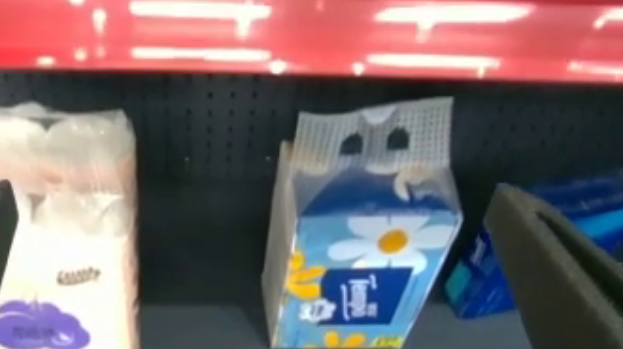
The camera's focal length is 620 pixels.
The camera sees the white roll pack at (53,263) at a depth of 17 inches.
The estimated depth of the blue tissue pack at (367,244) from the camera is 20 inches.
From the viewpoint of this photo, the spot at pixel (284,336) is 23 inches away.
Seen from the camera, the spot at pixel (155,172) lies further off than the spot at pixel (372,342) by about 5 inches.
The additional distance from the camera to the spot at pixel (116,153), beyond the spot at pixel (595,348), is 14 inches.
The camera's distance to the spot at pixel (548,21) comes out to 12 inches.
